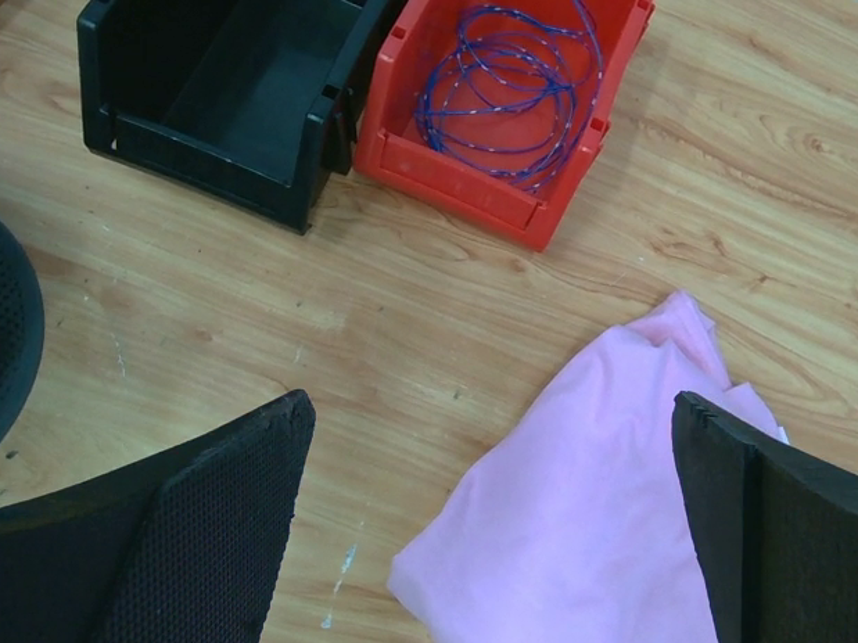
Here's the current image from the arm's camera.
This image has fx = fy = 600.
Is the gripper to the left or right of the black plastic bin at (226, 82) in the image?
right
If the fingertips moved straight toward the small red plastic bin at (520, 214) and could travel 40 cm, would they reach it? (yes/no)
yes
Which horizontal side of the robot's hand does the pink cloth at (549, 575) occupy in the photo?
right
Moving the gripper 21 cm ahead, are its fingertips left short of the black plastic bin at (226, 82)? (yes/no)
yes
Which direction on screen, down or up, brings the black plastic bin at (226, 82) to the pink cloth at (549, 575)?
down
